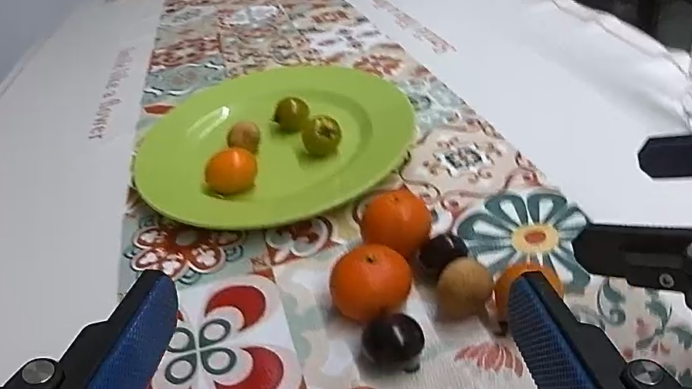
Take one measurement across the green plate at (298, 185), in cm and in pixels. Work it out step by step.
True size ≈ 21.3 cm
Edge pixels: (134, 184), (411, 110)
Size in the image = sqrt((411 - 134)^2 + (184 - 110)^2) = 287 px
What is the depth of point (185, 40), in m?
0.629
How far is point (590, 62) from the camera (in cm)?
44.6
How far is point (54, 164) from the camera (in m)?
0.397
